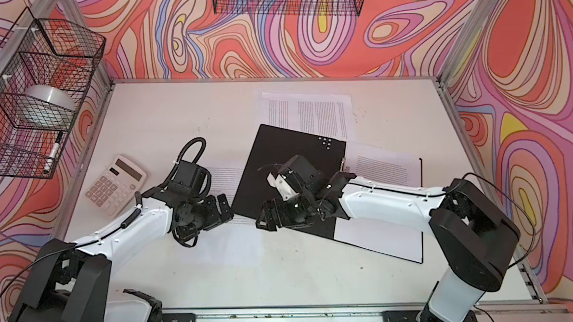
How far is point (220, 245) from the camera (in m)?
0.882
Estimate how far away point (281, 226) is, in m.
0.761
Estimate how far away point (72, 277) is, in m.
0.470
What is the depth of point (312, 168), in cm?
72.1
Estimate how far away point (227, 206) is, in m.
0.813
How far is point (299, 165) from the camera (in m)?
0.718
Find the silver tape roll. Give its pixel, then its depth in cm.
(51, 106), 70.8 cm
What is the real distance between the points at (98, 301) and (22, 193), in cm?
54.2
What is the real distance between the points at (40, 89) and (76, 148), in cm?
36.1
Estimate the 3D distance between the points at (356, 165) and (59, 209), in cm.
84.3
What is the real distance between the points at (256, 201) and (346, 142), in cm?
33.1
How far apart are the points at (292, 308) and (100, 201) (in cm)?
55.1
